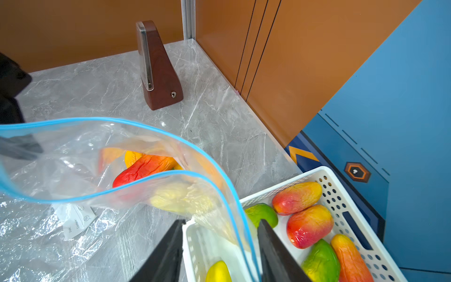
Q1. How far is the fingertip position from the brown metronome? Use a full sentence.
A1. Measured from the fingertips, the brown metronome is 16.1 in away.

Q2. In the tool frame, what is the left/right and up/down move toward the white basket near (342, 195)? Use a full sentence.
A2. The sideways and vertical offset from the gripper's axis to the white basket near (342, 195) is 10.2 in right and 6.6 in down.

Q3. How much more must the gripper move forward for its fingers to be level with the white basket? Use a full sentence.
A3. The forward distance from the fingertips along the gripper's pointing direction to the white basket is 7.5 in.

